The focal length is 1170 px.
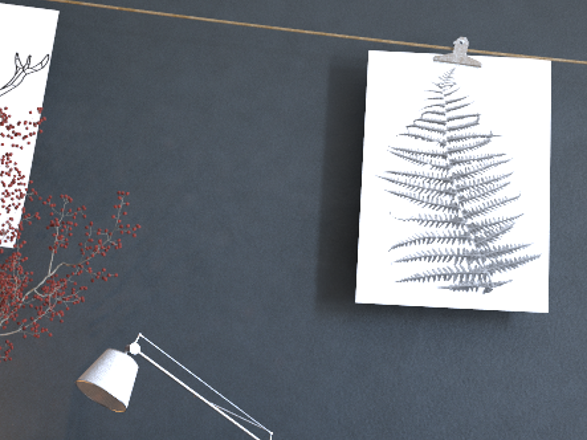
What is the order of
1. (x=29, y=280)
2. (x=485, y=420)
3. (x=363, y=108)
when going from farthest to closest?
(x=363, y=108), (x=485, y=420), (x=29, y=280)

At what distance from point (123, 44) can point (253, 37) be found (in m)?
0.35

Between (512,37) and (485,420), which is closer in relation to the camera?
(485,420)

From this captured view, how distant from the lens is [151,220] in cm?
299

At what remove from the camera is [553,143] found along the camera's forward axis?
10.2ft

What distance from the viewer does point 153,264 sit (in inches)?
116

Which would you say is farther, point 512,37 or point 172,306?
point 512,37

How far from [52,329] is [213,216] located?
1.63ft

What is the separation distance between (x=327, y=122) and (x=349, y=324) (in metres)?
0.53

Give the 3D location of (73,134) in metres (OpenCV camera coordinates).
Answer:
(-0.57, -0.22, 3.03)

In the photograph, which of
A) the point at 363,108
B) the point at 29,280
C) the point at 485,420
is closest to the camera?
the point at 29,280

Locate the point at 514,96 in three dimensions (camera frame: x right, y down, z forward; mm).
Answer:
(558, -313, 3025)

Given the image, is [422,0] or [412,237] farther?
[422,0]

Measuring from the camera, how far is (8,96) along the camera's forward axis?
2951 millimetres

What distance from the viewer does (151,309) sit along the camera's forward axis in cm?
293

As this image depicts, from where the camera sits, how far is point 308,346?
2926 mm

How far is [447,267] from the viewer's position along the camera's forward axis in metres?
2.90

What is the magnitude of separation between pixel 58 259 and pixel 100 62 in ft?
1.77

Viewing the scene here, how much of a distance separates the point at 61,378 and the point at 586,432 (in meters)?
1.29

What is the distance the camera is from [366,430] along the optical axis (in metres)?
2.88

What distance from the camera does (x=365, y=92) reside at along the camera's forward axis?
10.2ft

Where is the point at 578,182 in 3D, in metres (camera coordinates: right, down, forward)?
(0.73, -0.10, 3.08)

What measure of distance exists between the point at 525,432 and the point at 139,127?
1.24 m
